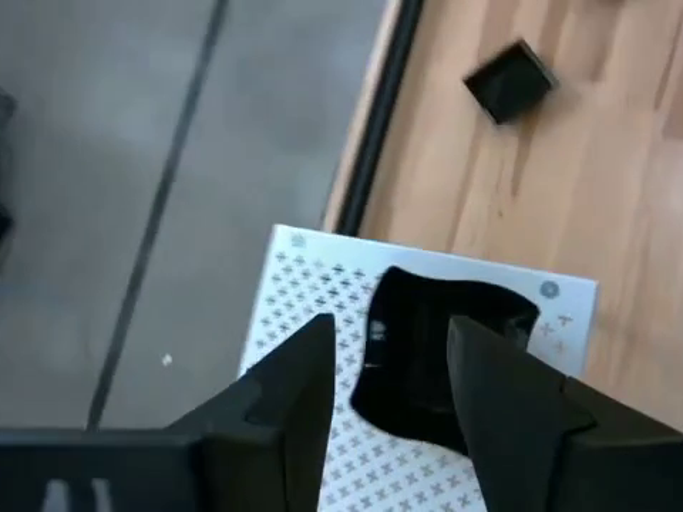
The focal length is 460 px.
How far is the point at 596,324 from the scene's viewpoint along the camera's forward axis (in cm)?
35.8

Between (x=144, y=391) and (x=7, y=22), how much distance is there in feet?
7.812

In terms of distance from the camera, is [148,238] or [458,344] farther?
[148,238]

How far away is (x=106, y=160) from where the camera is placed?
2.094m

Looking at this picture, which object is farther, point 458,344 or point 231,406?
point 458,344

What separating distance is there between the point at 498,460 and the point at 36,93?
2998 millimetres

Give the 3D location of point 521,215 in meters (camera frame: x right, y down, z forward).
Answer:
(0.158, -0.035, 0.398)

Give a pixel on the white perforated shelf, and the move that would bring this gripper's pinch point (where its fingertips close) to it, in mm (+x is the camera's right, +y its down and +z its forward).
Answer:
(305, 285), offset (-39, 1, 218)

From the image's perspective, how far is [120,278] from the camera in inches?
75.78

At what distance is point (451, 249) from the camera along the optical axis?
42.2 cm

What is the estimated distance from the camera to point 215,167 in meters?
1.775

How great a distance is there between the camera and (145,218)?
191.1 centimetres

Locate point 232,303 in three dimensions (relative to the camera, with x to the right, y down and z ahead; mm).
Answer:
(-380, 167, 1627)

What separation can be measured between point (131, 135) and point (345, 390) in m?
2.059

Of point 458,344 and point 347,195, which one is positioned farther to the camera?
point 347,195

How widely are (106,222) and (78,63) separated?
35.74 inches

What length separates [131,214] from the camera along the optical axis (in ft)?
6.416

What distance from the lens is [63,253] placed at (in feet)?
6.965
